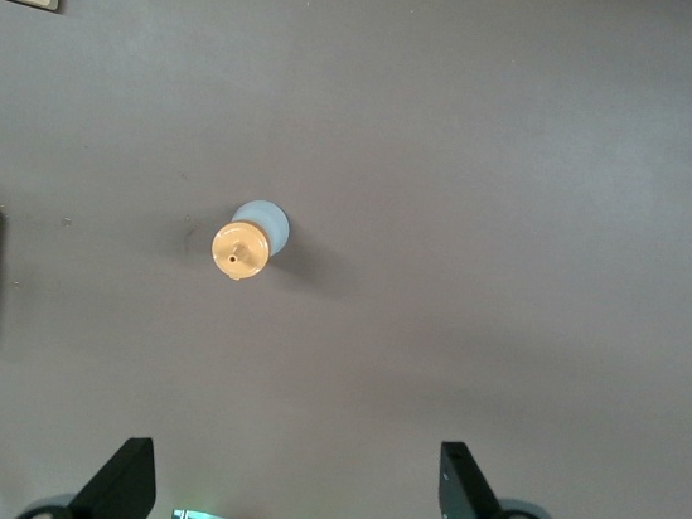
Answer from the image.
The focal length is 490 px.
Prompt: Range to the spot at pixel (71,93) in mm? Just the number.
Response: 575

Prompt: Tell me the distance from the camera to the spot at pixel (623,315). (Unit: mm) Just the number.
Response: 638

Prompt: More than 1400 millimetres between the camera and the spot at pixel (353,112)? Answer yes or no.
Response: no

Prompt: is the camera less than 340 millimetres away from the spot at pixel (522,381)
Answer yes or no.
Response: no

